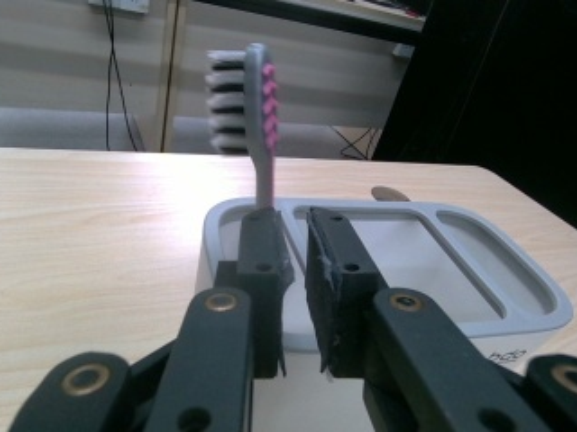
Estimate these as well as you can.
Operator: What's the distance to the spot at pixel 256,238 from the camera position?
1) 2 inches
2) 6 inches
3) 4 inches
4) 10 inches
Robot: 3
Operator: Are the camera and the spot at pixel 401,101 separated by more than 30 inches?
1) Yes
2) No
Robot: 1
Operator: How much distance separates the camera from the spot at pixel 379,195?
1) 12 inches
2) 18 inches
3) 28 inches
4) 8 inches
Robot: 2
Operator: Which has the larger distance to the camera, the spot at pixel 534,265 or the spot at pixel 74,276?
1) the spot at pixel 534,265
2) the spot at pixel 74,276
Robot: 2
